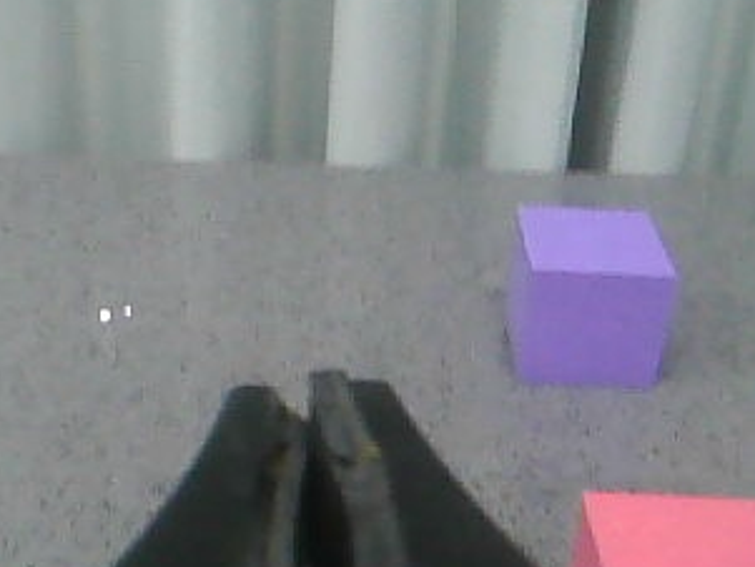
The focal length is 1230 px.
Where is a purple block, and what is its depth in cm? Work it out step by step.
Pixel: (593, 289)
Opposite edges: (587, 385), (598, 210)
Apparent span = √((598 − 587)² + (385 − 210)²) = 175 px
Actual span ≈ 7.9 cm
Depth = focal length × actual span ÷ apparent span = 1230 × 7.9 ÷ 175 = 55.5 cm
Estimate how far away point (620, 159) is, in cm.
75.9
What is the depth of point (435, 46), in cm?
74.0
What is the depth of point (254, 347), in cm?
56.5
